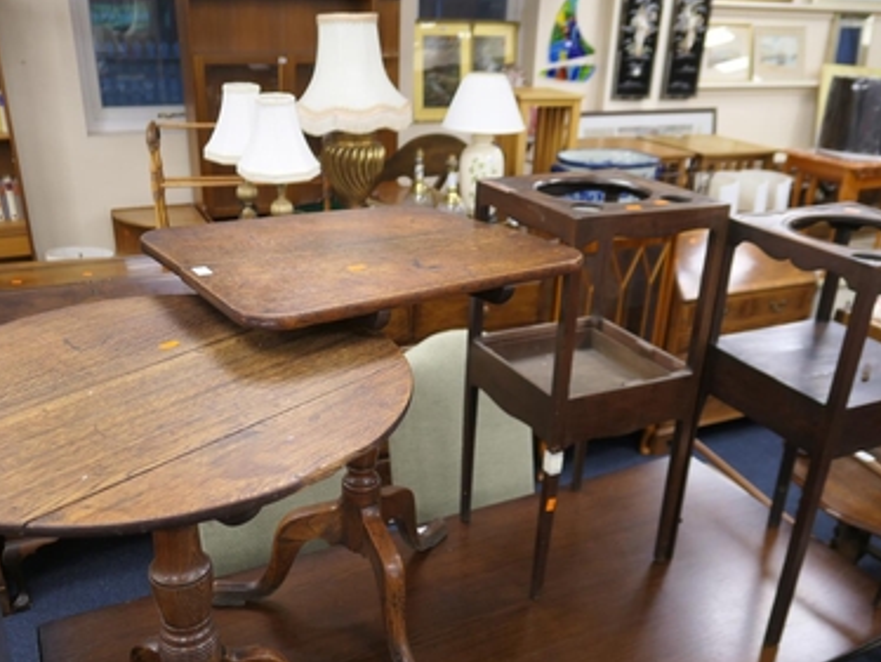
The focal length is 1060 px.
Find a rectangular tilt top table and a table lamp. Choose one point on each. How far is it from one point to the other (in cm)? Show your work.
Rectangular tilt top table: pixel (349, 265), depth ≈ 178.7 cm
Table lamp: pixel (352, 104), depth ≈ 285.2 cm
Offset in the image plane ≈ 55.0 cm
Depth offset = 285.2 − 178.7 = 106.5 cm
Total distance = √(offset in the image plane² + depth offset²) = √(55.0² + 106.5²) = 119.9 cm
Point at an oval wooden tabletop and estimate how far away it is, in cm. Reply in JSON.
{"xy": [123, 418], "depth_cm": 147.9}
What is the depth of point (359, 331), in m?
1.741
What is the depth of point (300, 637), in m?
2.102
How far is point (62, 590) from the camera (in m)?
3.324
